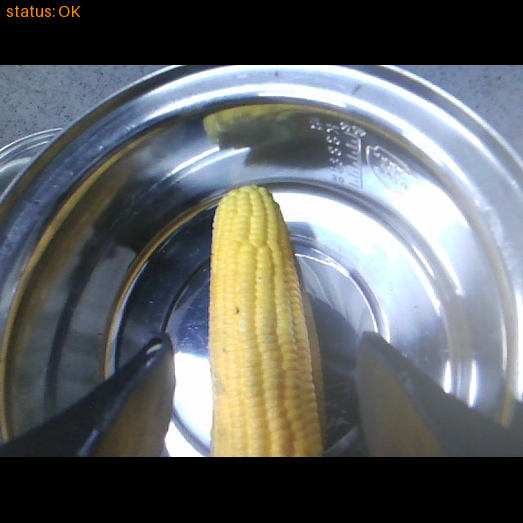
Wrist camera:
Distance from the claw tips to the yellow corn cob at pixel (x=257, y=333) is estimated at 0.05 m.
